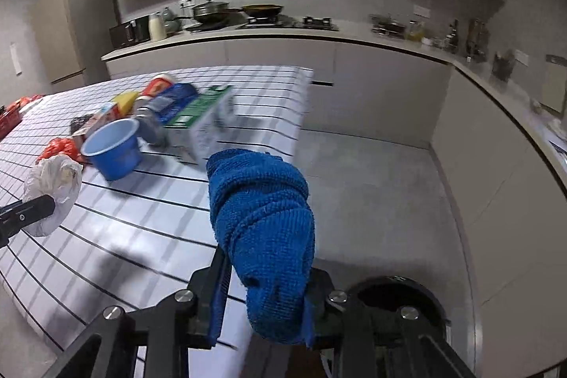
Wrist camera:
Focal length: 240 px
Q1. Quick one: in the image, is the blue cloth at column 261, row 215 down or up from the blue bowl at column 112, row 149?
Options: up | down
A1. down

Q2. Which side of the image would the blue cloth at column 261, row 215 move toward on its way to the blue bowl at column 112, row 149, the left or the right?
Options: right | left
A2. left

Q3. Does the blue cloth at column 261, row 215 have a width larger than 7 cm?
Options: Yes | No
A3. No

